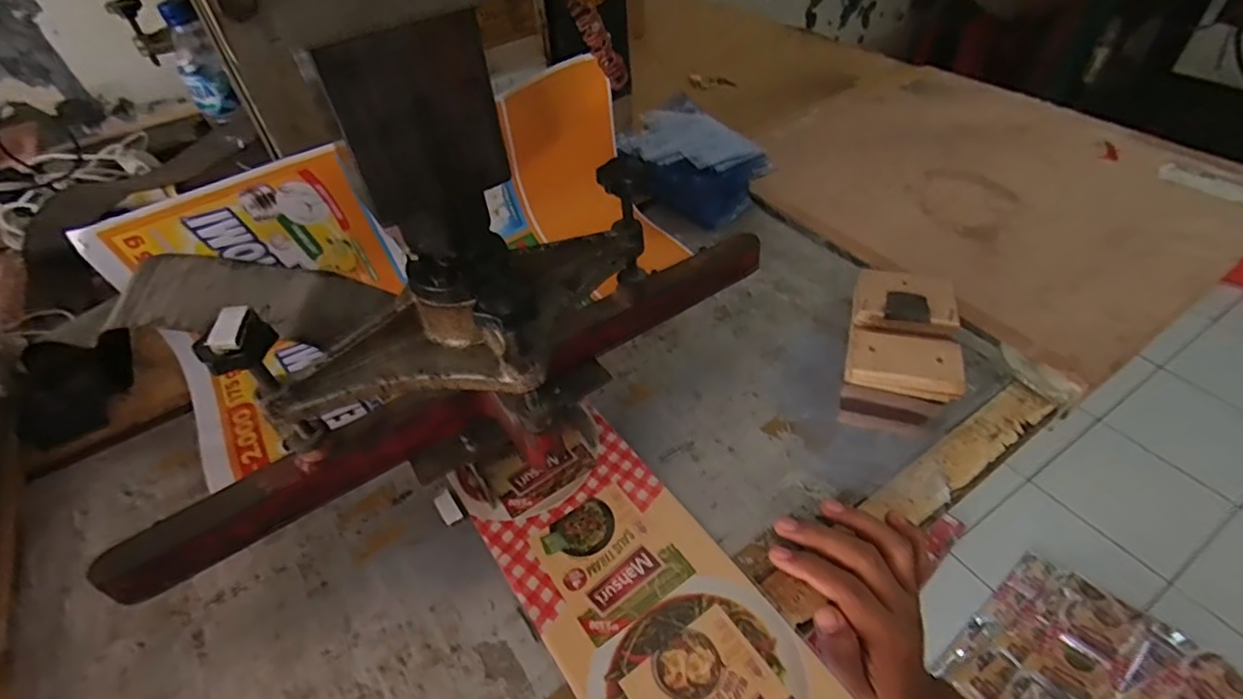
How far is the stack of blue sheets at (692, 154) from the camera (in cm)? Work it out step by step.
Edges: (622, 134), (741, 213)
True span ≈ 16.8 cm
Apparent span = sqrt((741 - 622)^2 + (213 - 134)^2) = 143 px
Focal length ≈ 590 px
Depth = focal length * true span / apparent span = 590 * 16.8 / 143 = 69.3 cm
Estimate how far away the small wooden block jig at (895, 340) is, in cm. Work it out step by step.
Edges: (903, 272), (903, 430)
True span ≈ 12.9 cm
Apparent span = 430 - 272 = 158 px
Depth = focal length * true span / apparent span = 590 * 12.9 / 158 = 48.2 cm
